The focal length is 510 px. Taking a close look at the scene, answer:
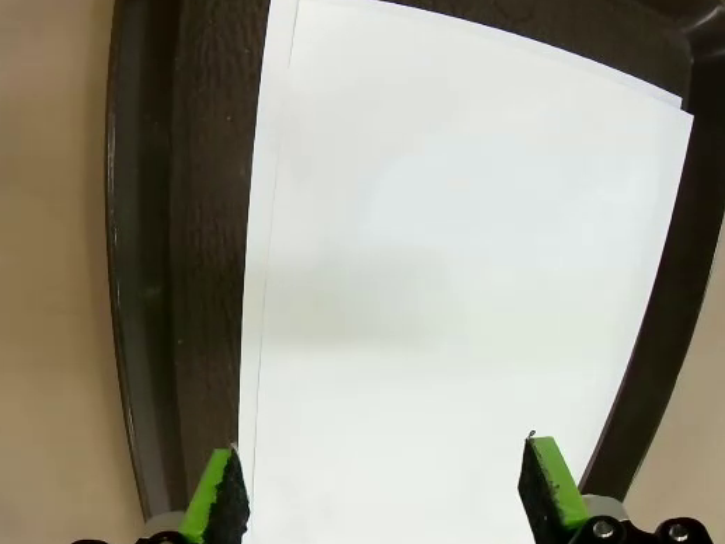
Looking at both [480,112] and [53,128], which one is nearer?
[53,128]

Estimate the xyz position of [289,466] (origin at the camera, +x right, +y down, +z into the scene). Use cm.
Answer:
(-3.5, 9.2, 22.7)

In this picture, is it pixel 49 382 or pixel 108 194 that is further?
pixel 49 382

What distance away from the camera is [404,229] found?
0.204 meters

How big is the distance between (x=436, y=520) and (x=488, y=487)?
0.036 metres

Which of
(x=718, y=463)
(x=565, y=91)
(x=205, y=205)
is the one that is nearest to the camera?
(x=205, y=205)

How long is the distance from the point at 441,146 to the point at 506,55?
0.161ft

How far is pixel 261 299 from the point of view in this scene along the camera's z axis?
0.196m

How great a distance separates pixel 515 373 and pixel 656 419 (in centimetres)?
11.2

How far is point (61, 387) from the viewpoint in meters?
0.189

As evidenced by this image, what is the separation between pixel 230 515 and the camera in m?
0.115

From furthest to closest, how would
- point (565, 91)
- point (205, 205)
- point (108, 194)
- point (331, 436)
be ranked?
point (331, 436) > point (565, 91) > point (205, 205) > point (108, 194)

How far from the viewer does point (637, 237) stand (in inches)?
9.52

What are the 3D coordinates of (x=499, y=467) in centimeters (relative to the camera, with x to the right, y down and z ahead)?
(7.9, 11.2, 26.9)

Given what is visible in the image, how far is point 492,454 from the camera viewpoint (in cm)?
26.3

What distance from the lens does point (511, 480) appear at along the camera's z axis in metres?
0.276

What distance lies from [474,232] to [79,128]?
0.164 meters

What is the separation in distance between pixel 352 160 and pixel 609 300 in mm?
160

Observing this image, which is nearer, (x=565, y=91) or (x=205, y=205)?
(x=205, y=205)

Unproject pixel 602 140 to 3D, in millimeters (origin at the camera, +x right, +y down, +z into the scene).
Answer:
(114, -63, 217)

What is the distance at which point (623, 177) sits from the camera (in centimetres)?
22.7

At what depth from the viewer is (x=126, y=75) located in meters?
0.139

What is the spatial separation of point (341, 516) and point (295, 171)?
0.179 m
